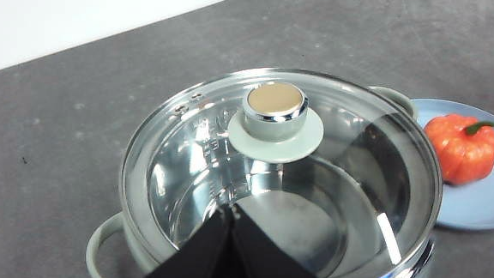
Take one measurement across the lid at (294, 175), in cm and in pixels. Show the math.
True span ≈ 23.6 cm
Opposite edges: (127, 151), (440, 196)
Span in the image = √((440 − 127)² + (196 − 151)²) = 316 px
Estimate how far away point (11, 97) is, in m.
0.639
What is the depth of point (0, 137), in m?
0.567
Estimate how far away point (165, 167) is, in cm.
34.3
